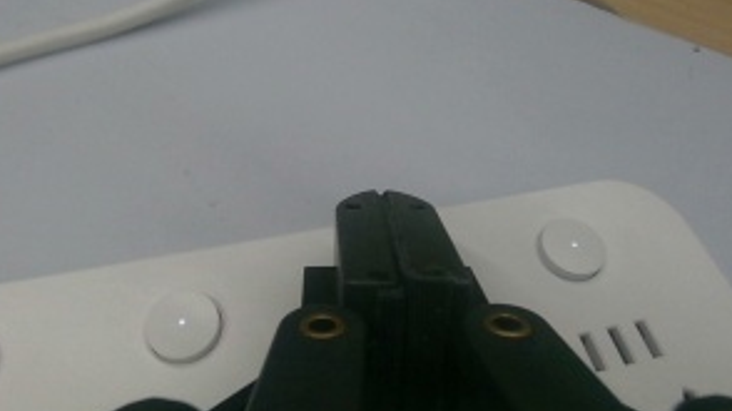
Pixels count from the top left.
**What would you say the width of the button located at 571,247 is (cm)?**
1.4 centimeters

